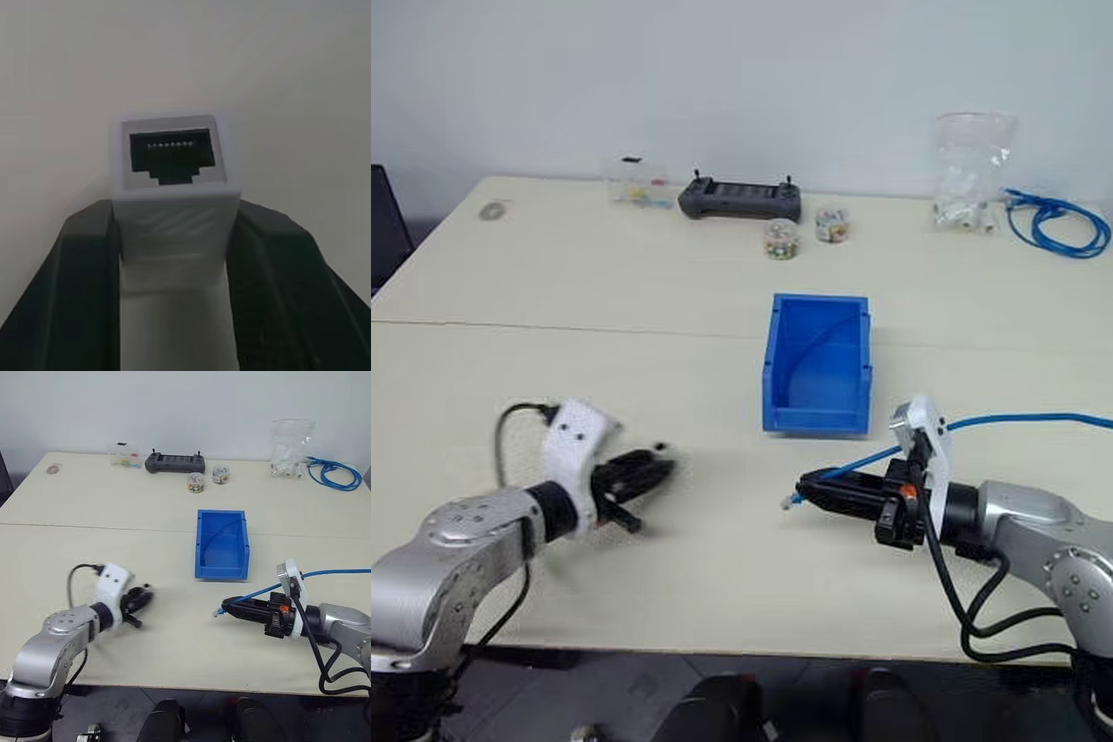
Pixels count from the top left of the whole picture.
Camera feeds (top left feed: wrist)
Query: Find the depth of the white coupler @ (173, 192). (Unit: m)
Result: 0.084
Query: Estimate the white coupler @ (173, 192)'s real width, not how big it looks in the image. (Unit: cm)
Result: 1.9
